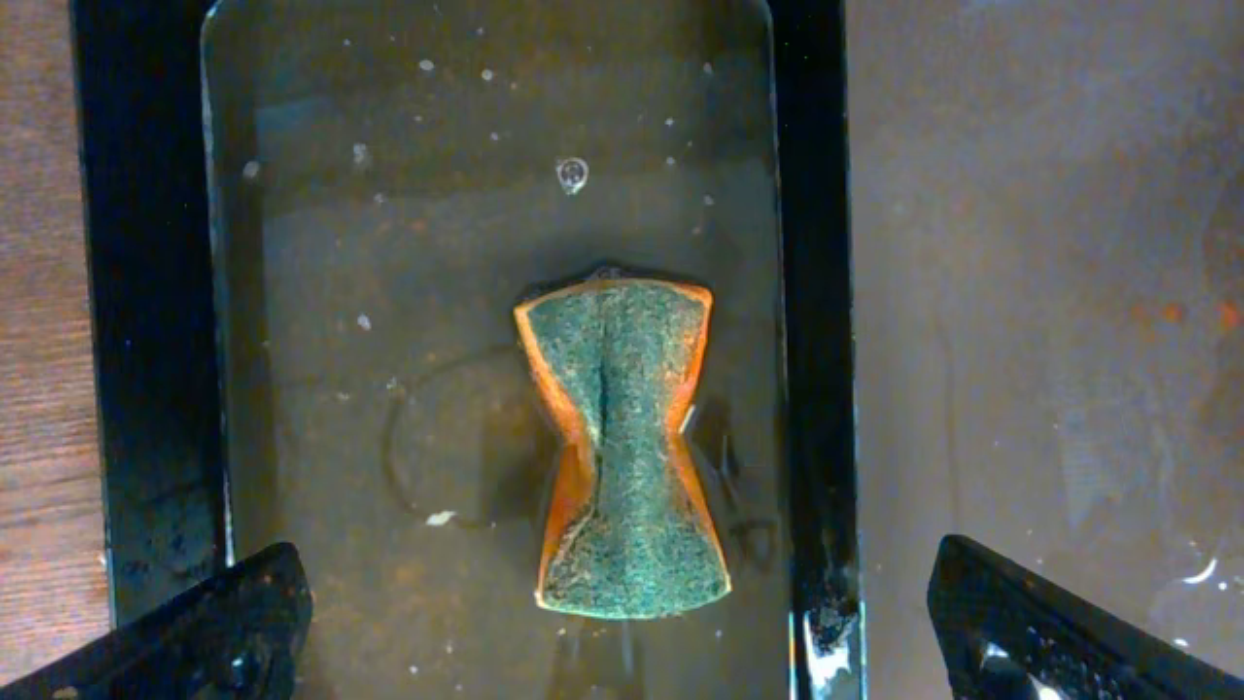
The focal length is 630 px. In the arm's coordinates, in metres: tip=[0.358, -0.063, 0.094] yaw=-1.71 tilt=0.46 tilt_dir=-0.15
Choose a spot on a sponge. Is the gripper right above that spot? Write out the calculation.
Sponge: pixel (611, 331)
Where the gripper would land: (619, 478)
Offset right in the image ≈ -0.003 m
Offset up in the image ≈ 0.040 m
Image right, in the arm's axes = (cos(yaw), sin(yaw)) = (cos(-1.71), sin(-1.71)) = (-0.139, -0.990)
Image up, in the arm's axes = (-sin(yaw), cos(yaw)) = (0.990, -0.139)
Move = offset right × image right + offset up × image up = -0.003 × (-0.139, -0.990) + 0.040 × (0.990, -0.139) = (0.040, -0.003) m
Target = tip + move = (0.358, -0.063) + (0.040, -0.003) = (0.398, -0.066) m
Distance to move = √(0.040² + (-0.003)²) = 0.040 m
Lined up (within 0.02 m)? 0.040 ≥ 0.02, so no
